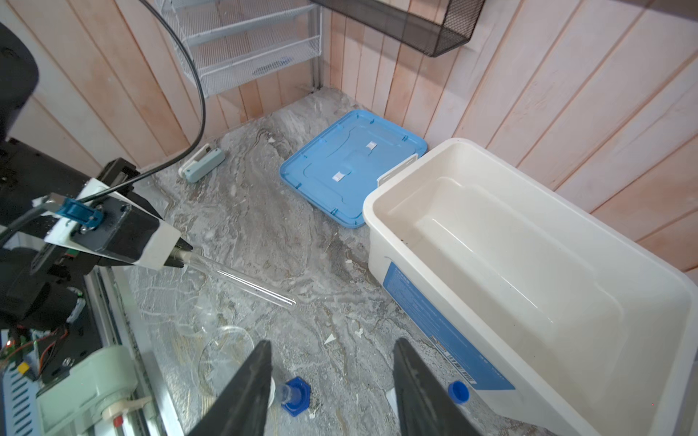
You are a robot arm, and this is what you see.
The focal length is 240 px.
The left-right offset of the blue cap at pixel [459, 392] with respect to the end effector is 117 mm to the right.
For the fingertips to be even with the blue cap at pixel [459, 392], the arm must advance 65 mm.
